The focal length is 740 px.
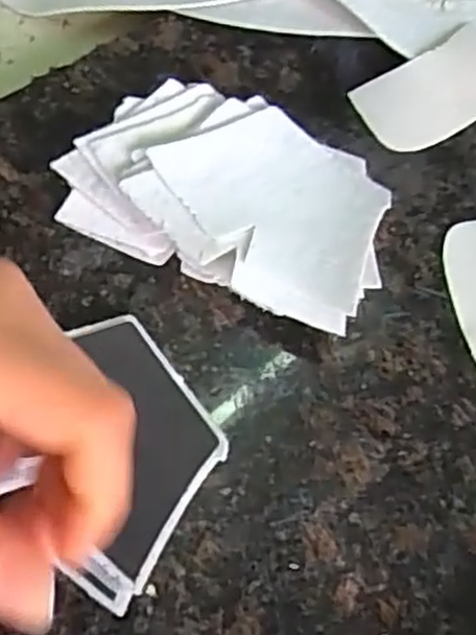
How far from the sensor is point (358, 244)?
310 millimetres

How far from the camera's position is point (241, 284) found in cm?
30.8

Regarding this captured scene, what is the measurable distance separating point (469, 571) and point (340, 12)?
270 millimetres

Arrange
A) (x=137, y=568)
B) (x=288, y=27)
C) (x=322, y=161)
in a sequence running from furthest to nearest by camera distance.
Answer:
(x=288, y=27)
(x=322, y=161)
(x=137, y=568)

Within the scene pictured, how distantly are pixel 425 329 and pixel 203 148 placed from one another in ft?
0.423

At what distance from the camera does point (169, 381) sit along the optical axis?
12.21 inches

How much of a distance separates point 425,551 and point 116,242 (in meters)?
0.184

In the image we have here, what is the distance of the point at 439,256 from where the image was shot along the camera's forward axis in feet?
1.139

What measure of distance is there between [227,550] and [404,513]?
0.242ft

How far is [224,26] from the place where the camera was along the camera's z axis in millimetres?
368

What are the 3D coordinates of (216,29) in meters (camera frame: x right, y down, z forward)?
(-0.011, -0.146, 0.369)

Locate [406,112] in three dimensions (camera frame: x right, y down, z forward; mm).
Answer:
(84, -103, 361)

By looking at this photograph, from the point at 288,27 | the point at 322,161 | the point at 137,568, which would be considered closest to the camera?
the point at 137,568

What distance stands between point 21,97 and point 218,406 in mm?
174

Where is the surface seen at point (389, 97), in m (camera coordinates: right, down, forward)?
(0.076, -0.110, 0.362)

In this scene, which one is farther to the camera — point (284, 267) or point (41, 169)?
point (41, 169)

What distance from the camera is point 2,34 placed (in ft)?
1.283

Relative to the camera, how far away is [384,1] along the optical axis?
1.231 ft

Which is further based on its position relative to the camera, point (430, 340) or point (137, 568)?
point (430, 340)

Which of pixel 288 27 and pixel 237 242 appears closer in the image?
pixel 237 242

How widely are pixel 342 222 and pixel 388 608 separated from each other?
0.155 metres

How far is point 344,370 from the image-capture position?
1.065 feet

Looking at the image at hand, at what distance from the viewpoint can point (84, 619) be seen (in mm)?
285
